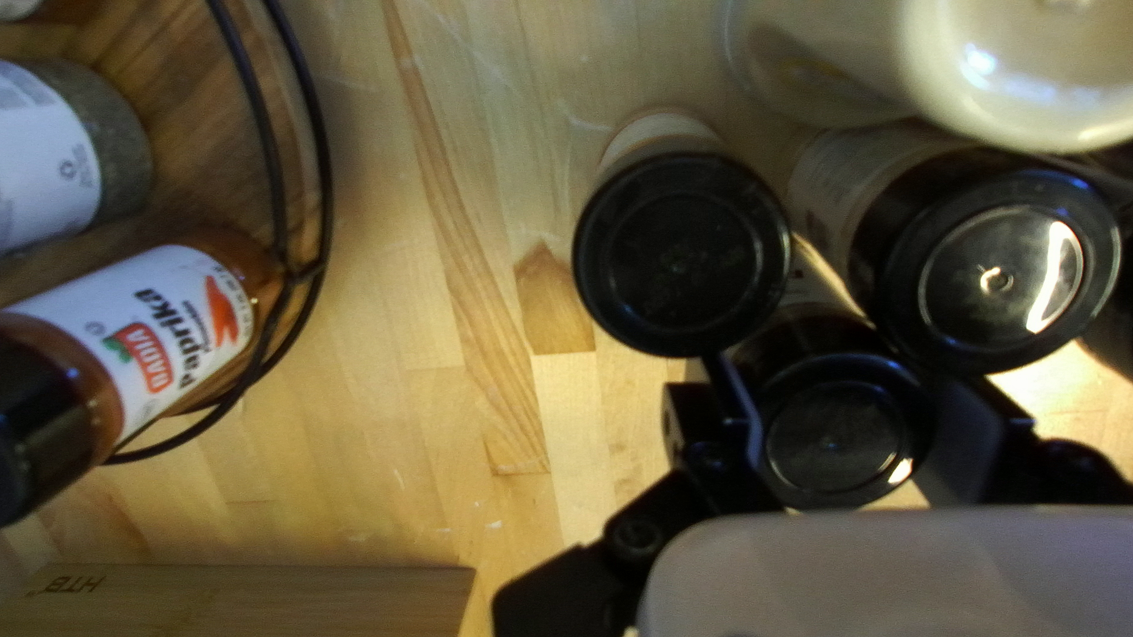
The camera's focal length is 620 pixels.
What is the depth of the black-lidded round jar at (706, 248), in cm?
12.8
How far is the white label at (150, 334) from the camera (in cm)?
17.1
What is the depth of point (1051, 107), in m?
0.080
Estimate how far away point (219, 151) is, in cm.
20.9
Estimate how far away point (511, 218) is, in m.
0.235
